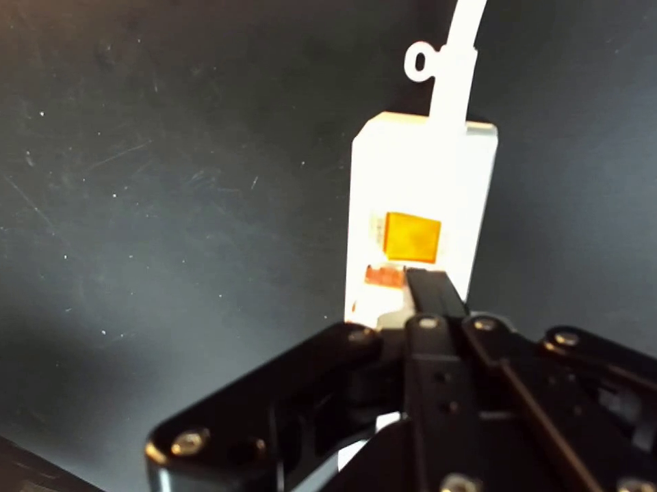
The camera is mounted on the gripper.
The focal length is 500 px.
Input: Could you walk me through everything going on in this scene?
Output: A long white device with a cord coming out of its top end lies on a dark, scuffed surface scattered with small specks. It has an orange-yellow square on it and a smaller reddish patch nearby. A black mechanical gripper with metal screws reaches in from the bottom and covers part of the device.
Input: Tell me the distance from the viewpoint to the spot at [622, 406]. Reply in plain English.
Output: 4.2 inches or so.
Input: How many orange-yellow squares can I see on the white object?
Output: Just one.
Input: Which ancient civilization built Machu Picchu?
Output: The Inca.
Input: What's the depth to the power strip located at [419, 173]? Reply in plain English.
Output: Somewhere near 7.5 inches.
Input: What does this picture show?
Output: A black gripper is reaching over a white, corded device that rests on a dark surface.
